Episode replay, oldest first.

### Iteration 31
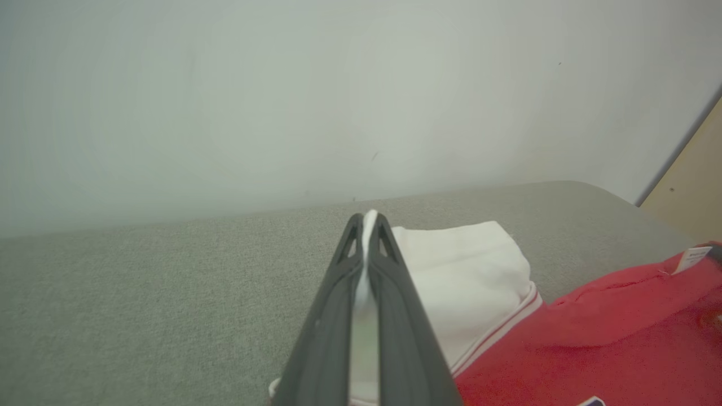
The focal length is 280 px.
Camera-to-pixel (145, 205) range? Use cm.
39 cm

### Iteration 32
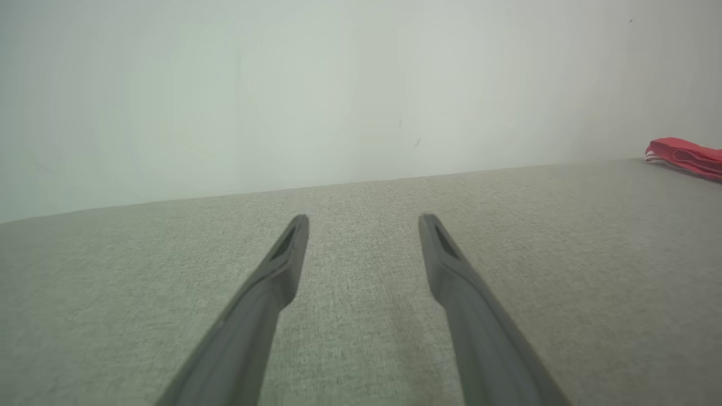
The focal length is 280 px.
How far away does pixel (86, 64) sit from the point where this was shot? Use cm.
34 cm
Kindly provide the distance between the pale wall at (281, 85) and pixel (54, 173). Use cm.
37 cm
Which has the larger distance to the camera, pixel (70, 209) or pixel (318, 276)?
pixel (70, 209)

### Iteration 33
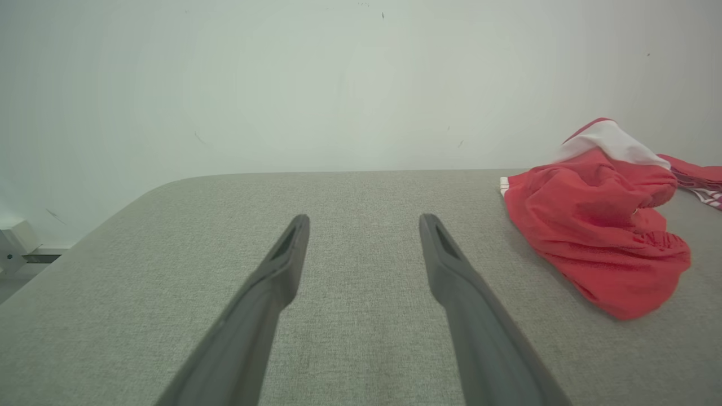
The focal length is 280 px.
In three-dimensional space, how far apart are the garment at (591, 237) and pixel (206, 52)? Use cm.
67 cm
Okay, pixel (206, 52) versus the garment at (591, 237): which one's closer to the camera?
the garment at (591, 237)
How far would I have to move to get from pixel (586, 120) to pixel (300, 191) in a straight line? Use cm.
66 cm

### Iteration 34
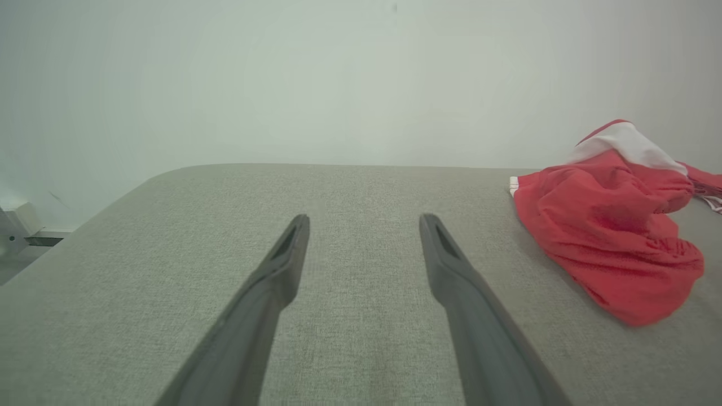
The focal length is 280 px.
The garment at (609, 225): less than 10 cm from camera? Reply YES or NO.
NO
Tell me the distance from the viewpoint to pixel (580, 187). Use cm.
22 cm
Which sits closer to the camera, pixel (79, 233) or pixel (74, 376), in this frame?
pixel (74, 376)
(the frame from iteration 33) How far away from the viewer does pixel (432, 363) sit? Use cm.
19 cm
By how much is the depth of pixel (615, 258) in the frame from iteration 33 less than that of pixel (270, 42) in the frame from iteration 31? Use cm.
14 cm
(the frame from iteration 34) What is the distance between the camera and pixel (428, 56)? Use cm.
53 cm
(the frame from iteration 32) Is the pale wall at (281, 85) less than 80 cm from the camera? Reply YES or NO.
YES
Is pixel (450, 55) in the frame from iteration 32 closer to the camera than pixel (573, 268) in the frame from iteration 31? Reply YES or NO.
NO
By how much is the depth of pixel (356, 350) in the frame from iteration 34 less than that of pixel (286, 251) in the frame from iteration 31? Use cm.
8 cm
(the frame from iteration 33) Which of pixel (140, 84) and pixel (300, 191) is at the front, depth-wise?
pixel (300, 191)
